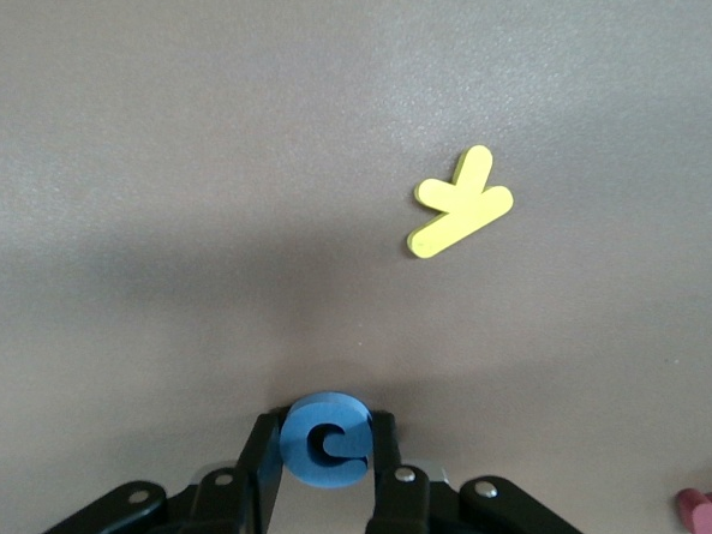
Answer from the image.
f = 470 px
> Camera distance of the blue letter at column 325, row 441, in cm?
15
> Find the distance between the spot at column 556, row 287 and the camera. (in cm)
15
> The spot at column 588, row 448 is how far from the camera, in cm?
16
